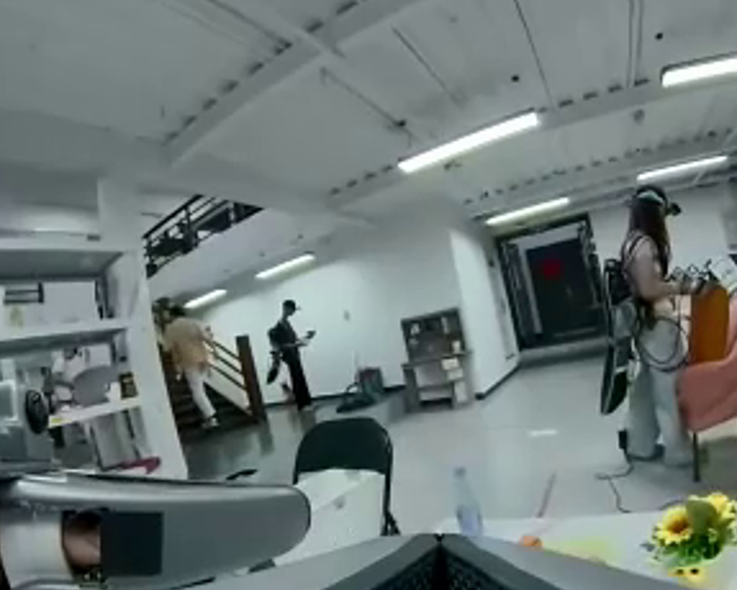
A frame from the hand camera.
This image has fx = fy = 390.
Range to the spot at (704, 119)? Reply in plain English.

Somewhere near 3.36 m.

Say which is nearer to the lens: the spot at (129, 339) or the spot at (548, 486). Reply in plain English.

The spot at (548, 486) is nearer the lens.

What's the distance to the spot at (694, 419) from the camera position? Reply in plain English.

I'd estimate 1.45 m.

